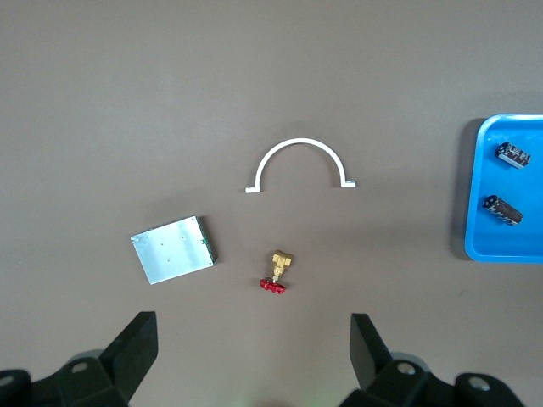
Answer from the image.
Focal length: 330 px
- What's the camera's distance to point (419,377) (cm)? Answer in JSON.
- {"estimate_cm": 10.0}
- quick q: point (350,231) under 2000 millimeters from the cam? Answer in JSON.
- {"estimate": true}
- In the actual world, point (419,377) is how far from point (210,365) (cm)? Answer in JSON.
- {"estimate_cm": 67.2}
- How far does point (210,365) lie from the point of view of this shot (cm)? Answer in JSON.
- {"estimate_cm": 68.6}
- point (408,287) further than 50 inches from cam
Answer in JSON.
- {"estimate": false}
